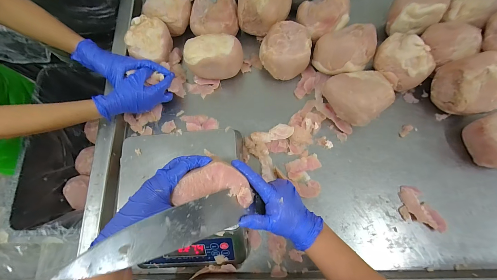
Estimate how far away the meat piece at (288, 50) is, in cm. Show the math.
Edges: (285, 20), (285, 80)
Physical span ≈ 15.4 cm
Span in the image = 80 − 20 = 60 px
Focal length ≈ 220 px
Distance = focal length × physical span / span in the image = 220 × 15.4 / 60 = 56.5 cm
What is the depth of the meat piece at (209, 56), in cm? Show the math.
Edges: (182, 56), (243, 56)
Physical span ≈ 15.2 cm
Span in the image = 243 − 182 = 61 px
Distance = focal length × physical span / span in the image = 220 × 15.2 / 61 = 54.8 cm
